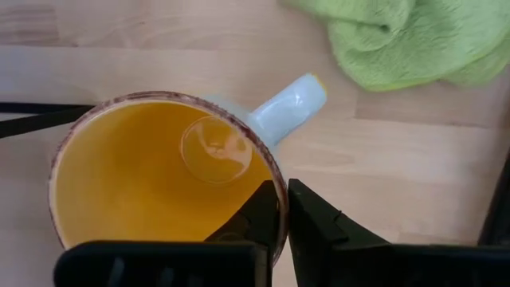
Sliding the camera sideways to get the green cloth at <408, 43> out of the shot quickest, which way should it move, right or left?
1: right 2: left
=> 2
Moving the green cloth at <408, 43> the greatest distance sideways to touch a side border, which border, left or right, would it touch?
1: left 2: right
=> 1
